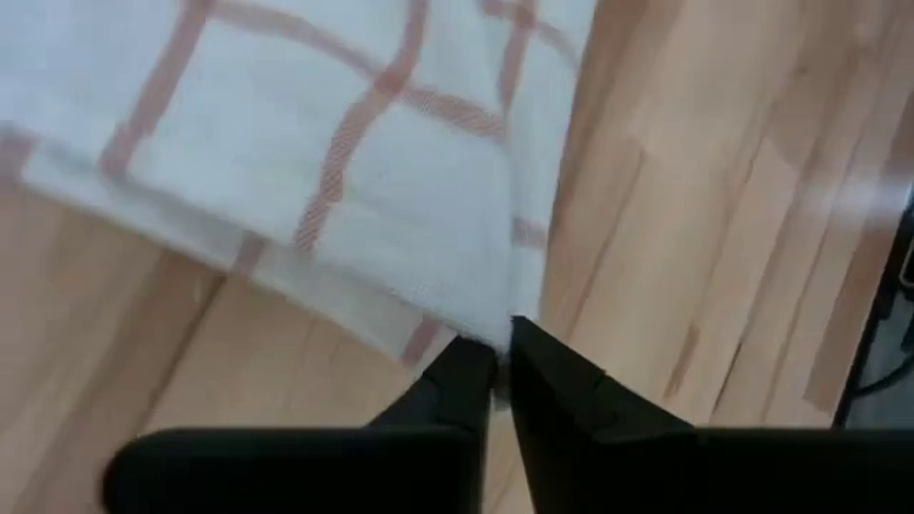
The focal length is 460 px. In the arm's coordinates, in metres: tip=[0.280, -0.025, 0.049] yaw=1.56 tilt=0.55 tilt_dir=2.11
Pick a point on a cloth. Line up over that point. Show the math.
Cloth: pixel (319, 137)
Where the gripper would land: (413, 305)
Error right in the picture ≈ -0.033 m
Error up in the picture ≈ 0.053 m
Picture right, in the arm's axes = (cos(yaw), sin(yaw)) = (cos(1.56), sin(1.56)) = (0.011, 1.000)
Picture up, in the arm's axes = (-sin(yaw), cos(yaw)) = (-1.000, 0.011)
Move = error right × picture right + error up × picture up = -0.033 × (0.011, 1.000) + 0.053 × (-1.000, 0.011) = (-0.053, -0.032) m
New position = tip + move = (0.280, -0.025) + (-0.053, -0.032) = (0.227, -0.057) m
Distance to move = √((-0.053)² + (-0.032)²) = 0.062 m
Lined up before the move (within 0.02 m)? 0.062 ≥ 0.02, so no
